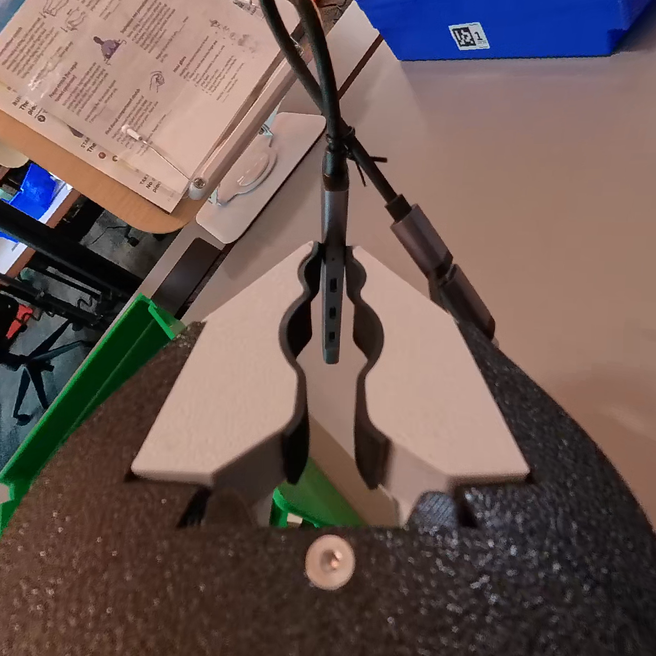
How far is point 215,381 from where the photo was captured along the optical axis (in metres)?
0.082

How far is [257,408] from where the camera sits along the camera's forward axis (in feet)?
0.252

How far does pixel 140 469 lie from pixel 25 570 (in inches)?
0.68

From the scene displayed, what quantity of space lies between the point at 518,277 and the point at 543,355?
60 mm

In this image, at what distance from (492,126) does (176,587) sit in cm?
40.4

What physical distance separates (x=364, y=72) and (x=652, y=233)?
0.444 meters

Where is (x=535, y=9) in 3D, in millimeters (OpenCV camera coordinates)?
(172, -265, 300)

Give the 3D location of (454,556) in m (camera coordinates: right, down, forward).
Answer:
(0.016, 0.029, 0.054)

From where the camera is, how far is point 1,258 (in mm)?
1540

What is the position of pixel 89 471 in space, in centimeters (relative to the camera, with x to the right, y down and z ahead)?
(-3.8, 2.3, 6.7)

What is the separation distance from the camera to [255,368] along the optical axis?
0.085 metres

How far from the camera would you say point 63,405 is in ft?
1.276

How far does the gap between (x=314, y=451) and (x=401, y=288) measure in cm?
23.5

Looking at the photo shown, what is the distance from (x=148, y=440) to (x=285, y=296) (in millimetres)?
48

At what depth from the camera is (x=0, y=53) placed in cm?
36.3

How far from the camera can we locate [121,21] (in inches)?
15.16

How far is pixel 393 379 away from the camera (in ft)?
0.272

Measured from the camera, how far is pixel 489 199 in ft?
1.037
